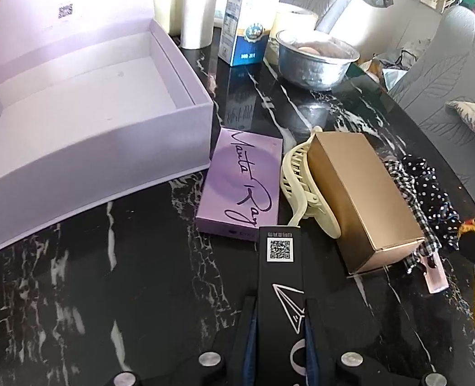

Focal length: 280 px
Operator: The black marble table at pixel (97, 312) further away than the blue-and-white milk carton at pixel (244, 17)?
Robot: no
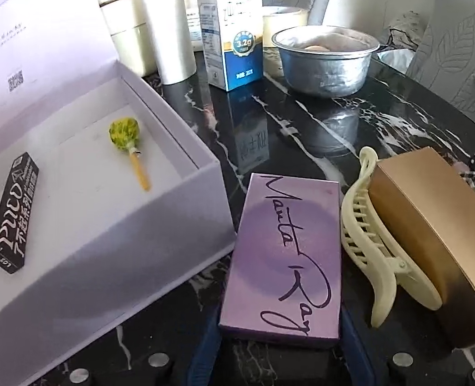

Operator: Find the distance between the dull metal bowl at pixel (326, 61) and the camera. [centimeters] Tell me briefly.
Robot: Close to 20.1 centimetres.
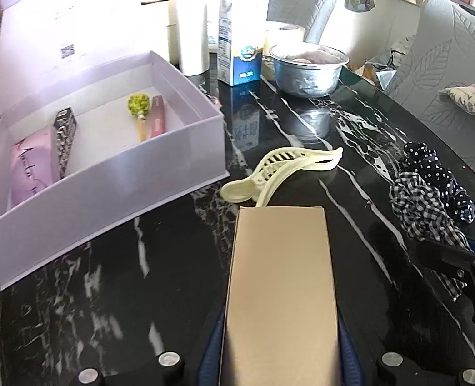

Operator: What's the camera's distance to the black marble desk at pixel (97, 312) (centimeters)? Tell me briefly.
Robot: 15.3 centimetres from the camera.
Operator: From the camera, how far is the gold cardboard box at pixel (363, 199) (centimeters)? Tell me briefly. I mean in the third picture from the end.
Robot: It's about 16.2 centimetres away.
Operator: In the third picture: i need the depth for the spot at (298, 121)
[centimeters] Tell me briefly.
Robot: The camera is 29.2 centimetres from the spot at (298, 121).
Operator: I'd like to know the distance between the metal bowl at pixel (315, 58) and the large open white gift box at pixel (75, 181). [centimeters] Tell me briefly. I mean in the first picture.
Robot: Looks like 24.6 centimetres.
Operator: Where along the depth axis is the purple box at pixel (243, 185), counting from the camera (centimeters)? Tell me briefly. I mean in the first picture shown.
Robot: Depth: 18.5 centimetres.
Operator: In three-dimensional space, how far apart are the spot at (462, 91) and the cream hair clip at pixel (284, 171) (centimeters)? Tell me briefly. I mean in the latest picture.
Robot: approx 36.5 centimetres
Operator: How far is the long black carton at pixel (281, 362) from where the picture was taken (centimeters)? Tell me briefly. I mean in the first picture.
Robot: Maybe 8.7 centimetres.
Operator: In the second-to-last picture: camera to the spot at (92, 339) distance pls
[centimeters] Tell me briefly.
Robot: The camera is 11.9 centimetres from the spot at (92, 339).
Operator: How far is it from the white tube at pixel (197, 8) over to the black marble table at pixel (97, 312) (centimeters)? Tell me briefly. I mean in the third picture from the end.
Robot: They're about 35.8 centimetres apart.
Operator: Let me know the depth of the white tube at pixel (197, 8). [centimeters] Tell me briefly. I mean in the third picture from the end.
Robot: It's roughly 31.1 centimetres from the lens.
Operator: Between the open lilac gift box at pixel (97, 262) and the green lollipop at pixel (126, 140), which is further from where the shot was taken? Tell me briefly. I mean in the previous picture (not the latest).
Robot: The green lollipop lies farther out.
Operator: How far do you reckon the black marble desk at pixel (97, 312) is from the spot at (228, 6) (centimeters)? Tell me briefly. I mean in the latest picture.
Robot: Just about 33.2 centimetres.
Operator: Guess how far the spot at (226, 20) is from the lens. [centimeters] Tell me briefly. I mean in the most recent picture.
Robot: The camera is 29.9 centimetres from the spot at (226, 20).
